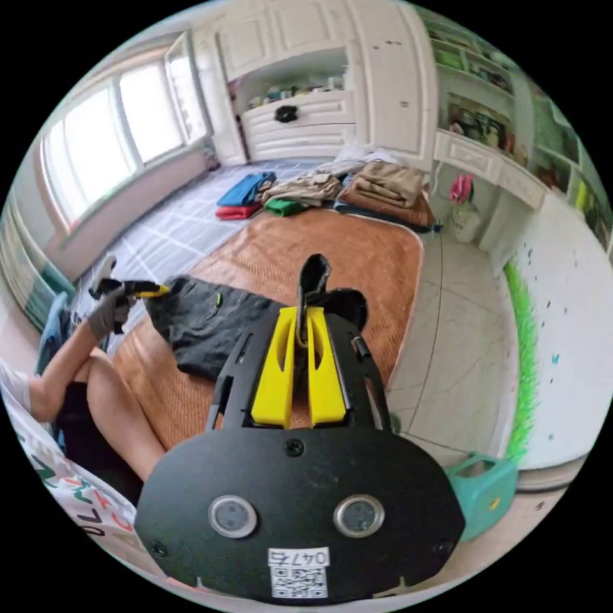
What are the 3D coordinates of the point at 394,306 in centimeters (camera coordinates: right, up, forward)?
(21.5, 1.3, 41.8)

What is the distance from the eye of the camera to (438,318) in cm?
97.0

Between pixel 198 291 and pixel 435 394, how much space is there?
1143 millimetres

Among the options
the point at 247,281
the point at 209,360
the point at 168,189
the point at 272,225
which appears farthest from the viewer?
the point at 168,189

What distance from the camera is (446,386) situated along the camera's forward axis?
752 millimetres

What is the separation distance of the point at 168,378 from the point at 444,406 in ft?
3.83

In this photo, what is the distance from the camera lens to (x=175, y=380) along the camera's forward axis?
33.7cm

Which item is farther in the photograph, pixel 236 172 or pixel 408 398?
pixel 236 172

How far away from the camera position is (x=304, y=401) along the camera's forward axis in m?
0.29

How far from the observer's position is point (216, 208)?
0.92m

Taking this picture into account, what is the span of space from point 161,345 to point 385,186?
2.970ft

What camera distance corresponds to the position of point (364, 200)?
0.59m

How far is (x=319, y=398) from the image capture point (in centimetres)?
6.6

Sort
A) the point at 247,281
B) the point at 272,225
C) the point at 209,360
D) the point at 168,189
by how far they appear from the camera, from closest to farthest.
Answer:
1. the point at 209,360
2. the point at 247,281
3. the point at 272,225
4. the point at 168,189

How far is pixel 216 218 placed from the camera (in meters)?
0.83

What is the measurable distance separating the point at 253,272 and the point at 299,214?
1.242 ft

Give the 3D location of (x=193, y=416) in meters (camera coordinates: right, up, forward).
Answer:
(-0.238, -0.217, 0.290)

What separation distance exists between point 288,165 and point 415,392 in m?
1.91

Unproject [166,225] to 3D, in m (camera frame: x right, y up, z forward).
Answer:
(-0.991, 0.600, 0.933)

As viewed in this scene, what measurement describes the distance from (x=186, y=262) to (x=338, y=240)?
60.6cm

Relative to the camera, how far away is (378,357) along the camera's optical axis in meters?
0.34

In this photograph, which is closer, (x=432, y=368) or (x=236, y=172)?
(x=432, y=368)

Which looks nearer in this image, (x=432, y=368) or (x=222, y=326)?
(x=222, y=326)
